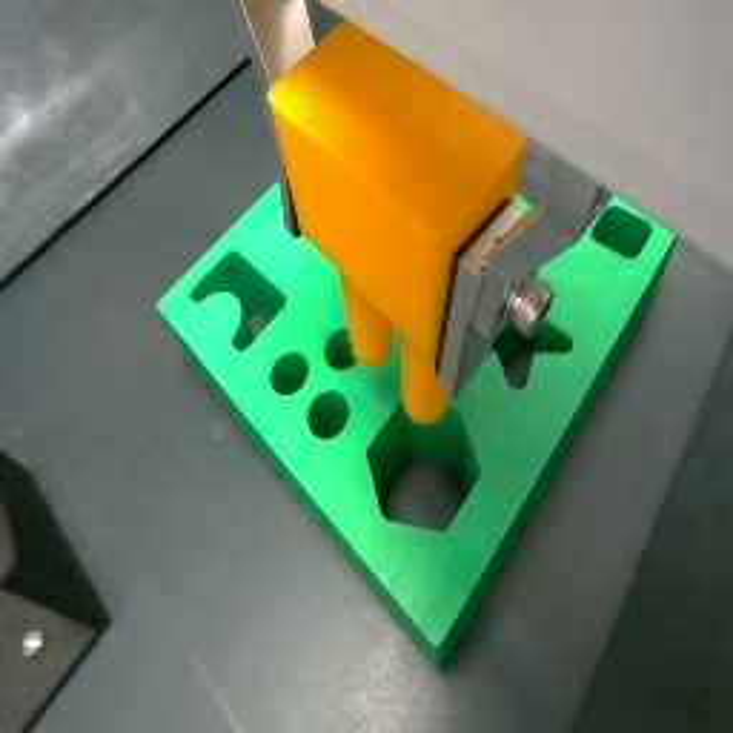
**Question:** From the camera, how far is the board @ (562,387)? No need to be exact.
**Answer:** From the viewpoint of this photo, the board @ (562,387) is 215 millimeters away.

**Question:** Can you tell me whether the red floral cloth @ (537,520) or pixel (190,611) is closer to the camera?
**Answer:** I don't see any red floral cloth in this image.

